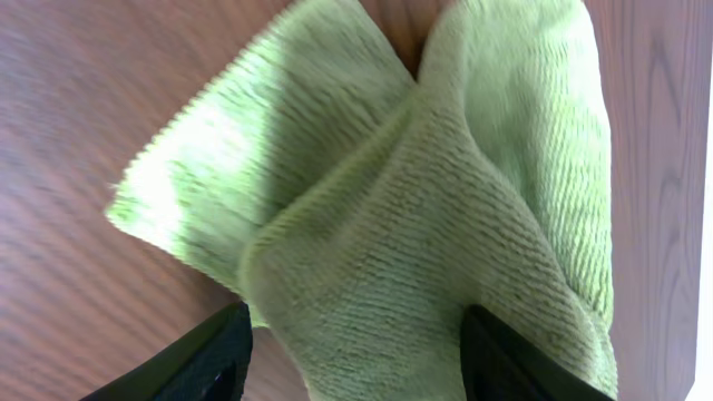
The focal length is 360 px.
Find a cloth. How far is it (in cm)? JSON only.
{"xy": [382, 198], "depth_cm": 10.4}
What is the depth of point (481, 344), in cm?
8.1
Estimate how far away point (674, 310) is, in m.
0.457
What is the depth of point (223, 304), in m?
0.126
